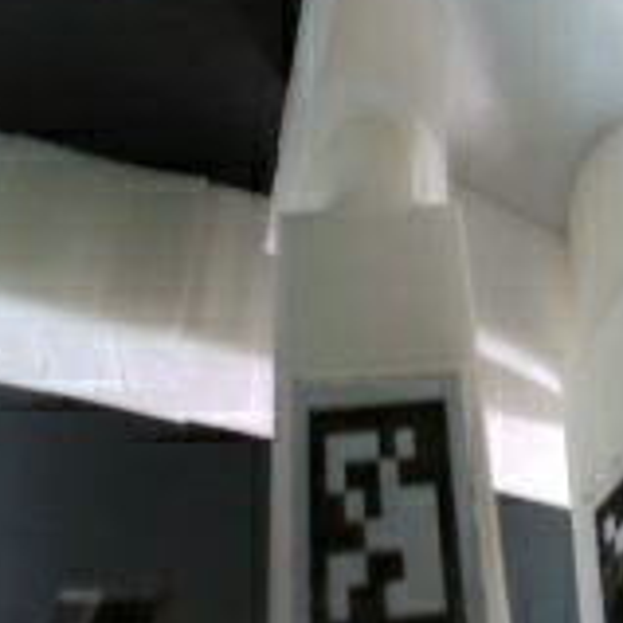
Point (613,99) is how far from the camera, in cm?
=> 13.7 centimeters.
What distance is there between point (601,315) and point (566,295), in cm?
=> 1.5 centimeters.
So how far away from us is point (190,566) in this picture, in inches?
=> 10.9 inches.
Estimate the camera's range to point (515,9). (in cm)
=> 13.0 centimeters.
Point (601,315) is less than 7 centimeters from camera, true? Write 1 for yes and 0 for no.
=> 0
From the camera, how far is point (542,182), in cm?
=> 15.0 centimeters.
